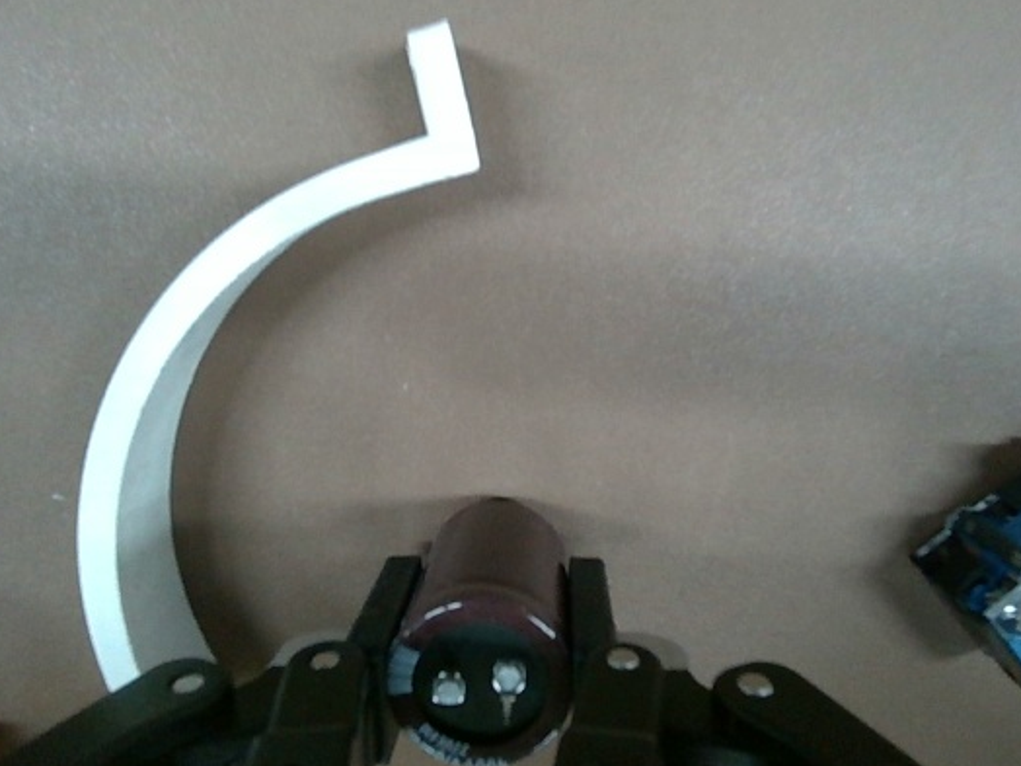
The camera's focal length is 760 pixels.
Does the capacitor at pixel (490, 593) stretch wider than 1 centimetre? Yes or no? Yes
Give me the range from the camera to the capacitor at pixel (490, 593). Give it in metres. 0.124 metres
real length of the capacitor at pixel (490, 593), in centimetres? 4.9 centimetres
